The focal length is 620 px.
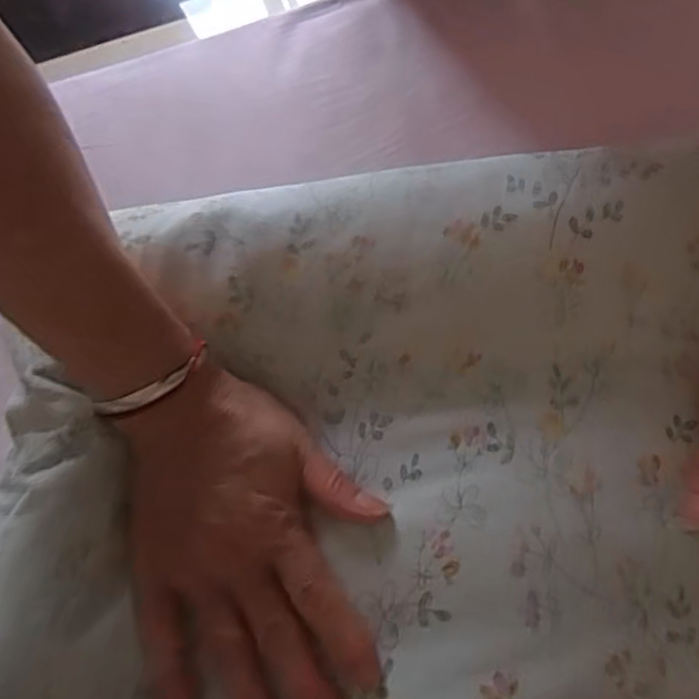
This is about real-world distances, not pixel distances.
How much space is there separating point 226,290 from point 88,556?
136mm

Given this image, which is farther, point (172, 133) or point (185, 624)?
point (172, 133)

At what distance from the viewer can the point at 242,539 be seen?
1.107ft

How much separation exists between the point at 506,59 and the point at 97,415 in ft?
1.220

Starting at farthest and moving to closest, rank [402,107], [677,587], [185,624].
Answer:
1. [402,107]
2. [185,624]
3. [677,587]

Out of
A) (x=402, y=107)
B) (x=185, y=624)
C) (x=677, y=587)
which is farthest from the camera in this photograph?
(x=402, y=107)

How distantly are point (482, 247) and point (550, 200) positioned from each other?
1.85 inches

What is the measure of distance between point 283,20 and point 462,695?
1.584 feet

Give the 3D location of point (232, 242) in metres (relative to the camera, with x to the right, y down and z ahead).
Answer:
(-0.064, -0.064, 0.362)

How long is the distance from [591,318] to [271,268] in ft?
0.593

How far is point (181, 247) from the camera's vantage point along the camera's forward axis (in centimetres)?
36.7

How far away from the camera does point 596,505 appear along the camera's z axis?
314 mm

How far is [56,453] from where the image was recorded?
0.349 metres

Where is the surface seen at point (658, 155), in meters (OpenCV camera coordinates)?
(0.183, -0.114, 0.325)

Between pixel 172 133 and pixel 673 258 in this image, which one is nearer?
pixel 673 258

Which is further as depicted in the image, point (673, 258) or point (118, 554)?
point (118, 554)

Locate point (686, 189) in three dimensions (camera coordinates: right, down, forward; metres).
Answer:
(0.189, -0.089, 0.310)

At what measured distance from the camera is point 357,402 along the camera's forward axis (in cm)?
36.2

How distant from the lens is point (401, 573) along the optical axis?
330 millimetres

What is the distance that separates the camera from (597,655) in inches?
11.97

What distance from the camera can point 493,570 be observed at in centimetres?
31.6

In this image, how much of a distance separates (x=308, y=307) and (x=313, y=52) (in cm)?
25.3

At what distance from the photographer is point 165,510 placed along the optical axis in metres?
0.347
